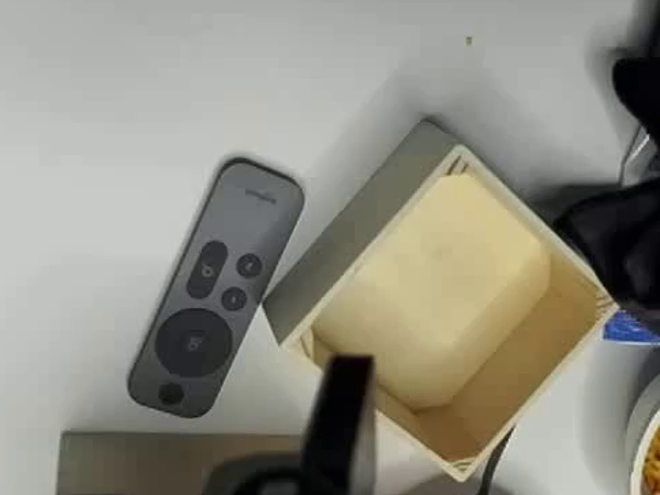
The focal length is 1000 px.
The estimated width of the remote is 5 cm.
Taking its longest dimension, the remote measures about 14 cm.
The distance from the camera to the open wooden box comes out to 51 cm.
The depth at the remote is 52 cm.
